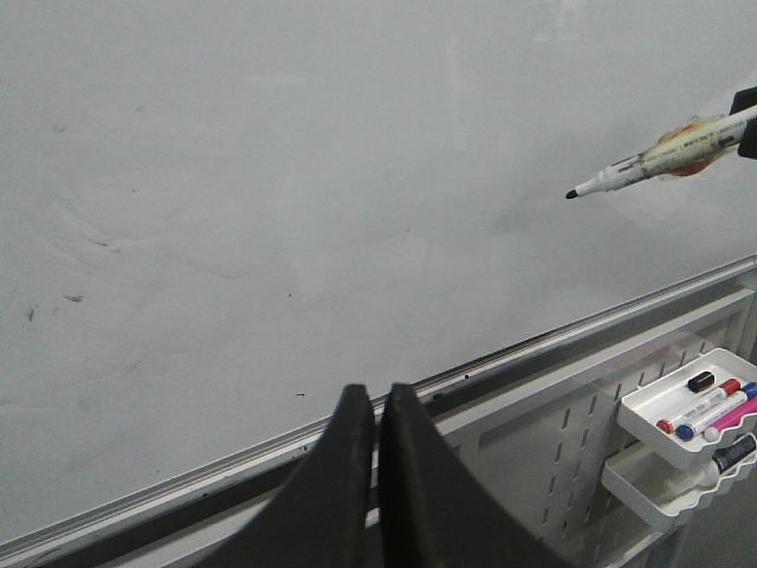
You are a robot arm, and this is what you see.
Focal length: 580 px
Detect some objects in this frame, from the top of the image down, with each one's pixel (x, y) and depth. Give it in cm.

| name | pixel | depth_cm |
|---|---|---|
| whiteboard | [219, 219] | 28.0 |
| black marker cap | [703, 380] | 67.0 |
| white plastic tray | [639, 413] | 61.6 |
| pink marker | [732, 419] | 61.3 |
| blue marker | [687, 431] | 59.4 |
| white plastic tray | [636, 476] | 64.6 |

